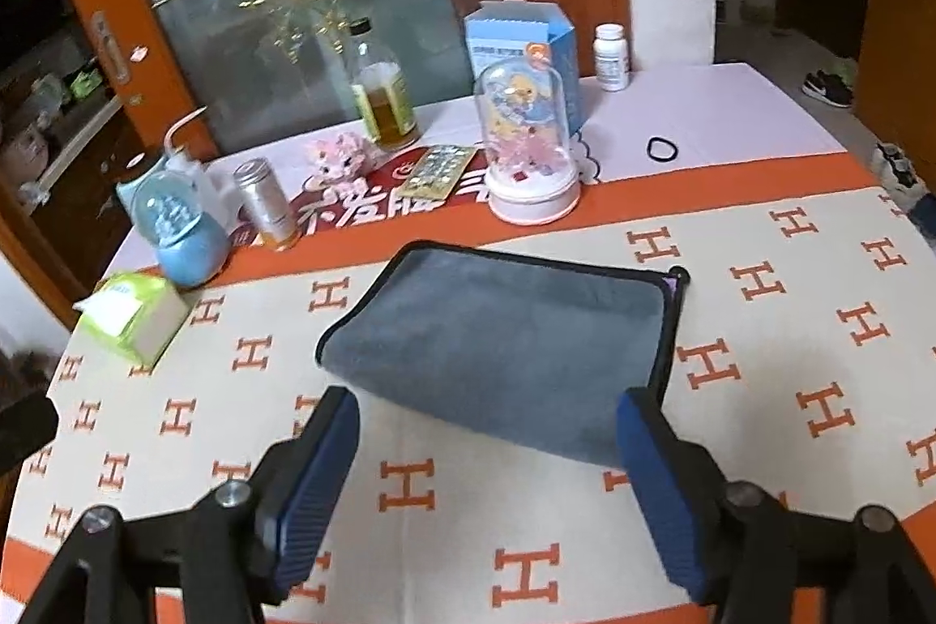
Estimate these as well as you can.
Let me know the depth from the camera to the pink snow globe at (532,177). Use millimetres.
Close to 531 mm.

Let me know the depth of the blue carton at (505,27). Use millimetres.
Close to 561 mm.

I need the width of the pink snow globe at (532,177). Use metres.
Around 0.089 m across.

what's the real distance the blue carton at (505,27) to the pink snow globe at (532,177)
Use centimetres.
It comes to 20.2 cm.

